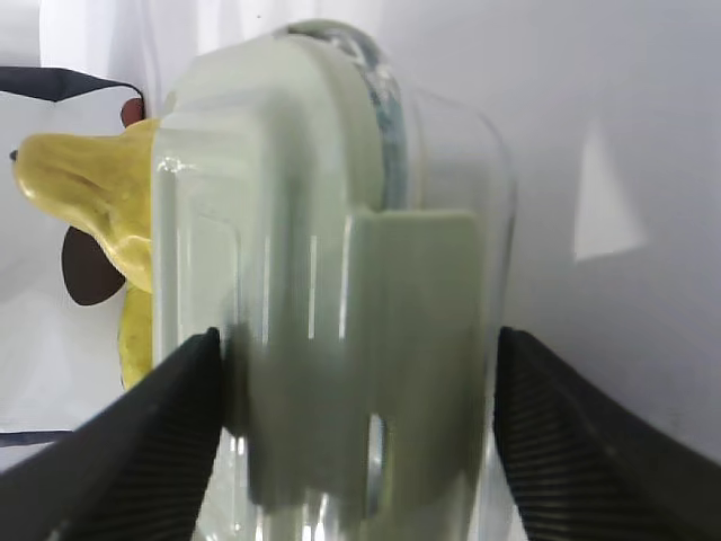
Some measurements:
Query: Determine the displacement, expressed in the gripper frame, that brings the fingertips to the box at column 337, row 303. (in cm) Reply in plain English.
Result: Along the gripper's own axes, the box at column 337, row 303 is offset from the fingertips by 0.4 cm left, 3.0 cm up and 2.5 cm back.
